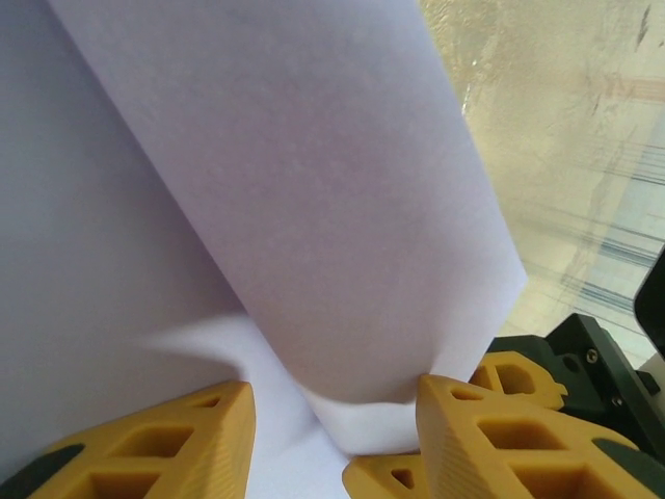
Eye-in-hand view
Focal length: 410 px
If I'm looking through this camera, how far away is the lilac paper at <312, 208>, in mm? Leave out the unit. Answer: 84
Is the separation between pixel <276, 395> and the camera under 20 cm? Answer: Yes.
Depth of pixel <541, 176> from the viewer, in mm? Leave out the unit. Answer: 218
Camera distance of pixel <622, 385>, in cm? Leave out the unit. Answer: 12.5
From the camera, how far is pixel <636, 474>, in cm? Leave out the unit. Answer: 5.4
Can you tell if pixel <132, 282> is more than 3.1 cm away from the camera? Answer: Yes.
